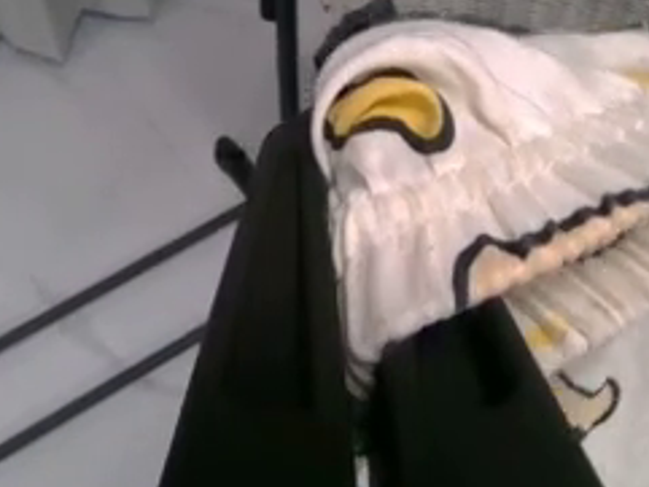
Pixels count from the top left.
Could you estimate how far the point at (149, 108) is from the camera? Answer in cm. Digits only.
142.2
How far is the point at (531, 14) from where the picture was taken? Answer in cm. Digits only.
107.4
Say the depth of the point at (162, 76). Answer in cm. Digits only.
146.4
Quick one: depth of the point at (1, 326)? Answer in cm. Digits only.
119.9
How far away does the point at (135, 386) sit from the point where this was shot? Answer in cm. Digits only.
115.8
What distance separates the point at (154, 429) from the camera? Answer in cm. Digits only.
112.3
